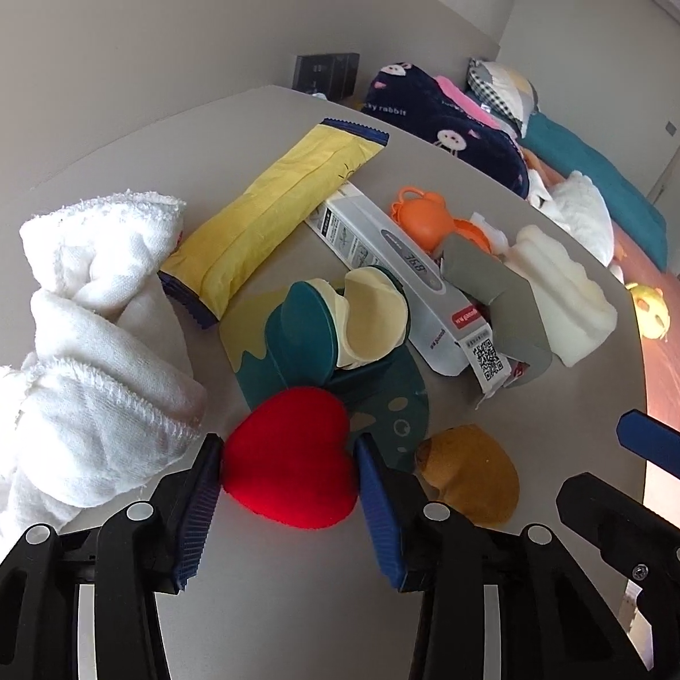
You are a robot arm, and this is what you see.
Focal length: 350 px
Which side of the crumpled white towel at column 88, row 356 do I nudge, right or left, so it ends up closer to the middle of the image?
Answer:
Left.
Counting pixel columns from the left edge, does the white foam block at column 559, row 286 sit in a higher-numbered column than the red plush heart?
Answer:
Yes.
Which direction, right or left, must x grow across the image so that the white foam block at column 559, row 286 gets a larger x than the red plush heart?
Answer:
Right.
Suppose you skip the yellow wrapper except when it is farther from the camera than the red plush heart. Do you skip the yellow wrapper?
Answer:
No.
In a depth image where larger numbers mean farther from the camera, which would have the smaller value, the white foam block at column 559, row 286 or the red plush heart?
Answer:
The red plush heart.
